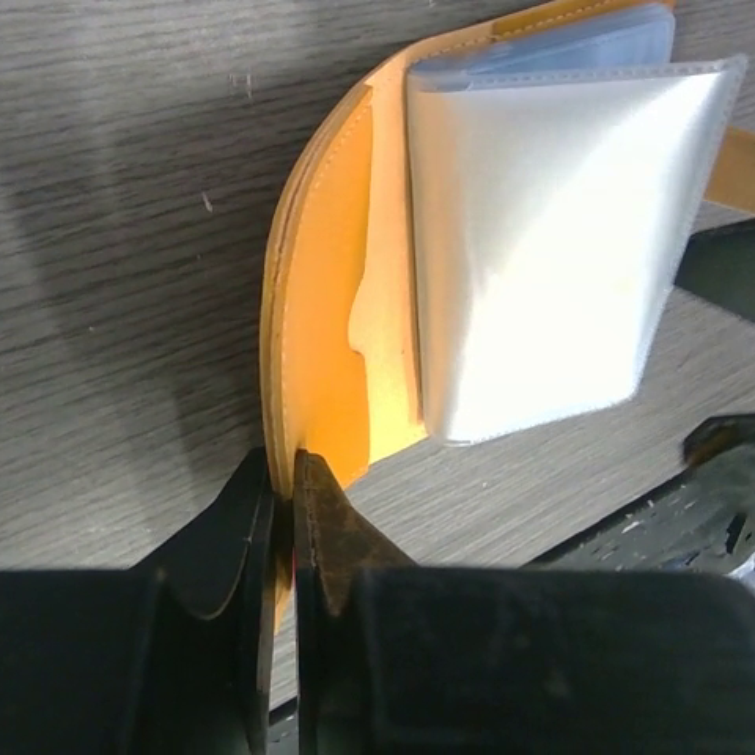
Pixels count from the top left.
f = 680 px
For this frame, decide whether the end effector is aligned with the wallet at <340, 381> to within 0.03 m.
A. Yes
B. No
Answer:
A. Yes
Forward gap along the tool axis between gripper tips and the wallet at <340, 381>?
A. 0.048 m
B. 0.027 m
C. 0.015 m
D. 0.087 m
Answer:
C. 0.015 m
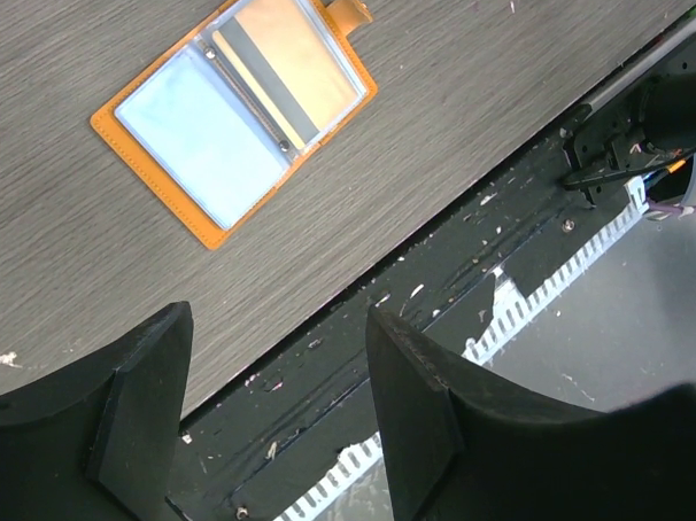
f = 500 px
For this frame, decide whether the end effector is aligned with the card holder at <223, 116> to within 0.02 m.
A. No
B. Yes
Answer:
A. No
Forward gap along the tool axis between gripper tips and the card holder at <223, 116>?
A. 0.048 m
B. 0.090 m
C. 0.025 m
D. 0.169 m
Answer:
D. 0.169 m
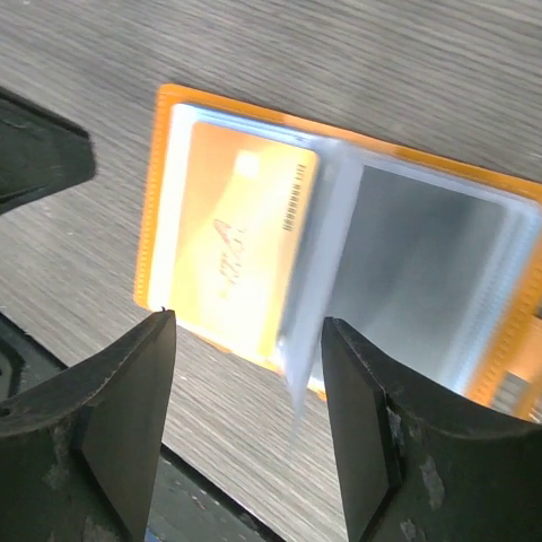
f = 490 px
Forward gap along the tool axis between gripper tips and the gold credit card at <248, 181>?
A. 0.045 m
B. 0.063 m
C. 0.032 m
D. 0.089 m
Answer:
B. 0.063 m
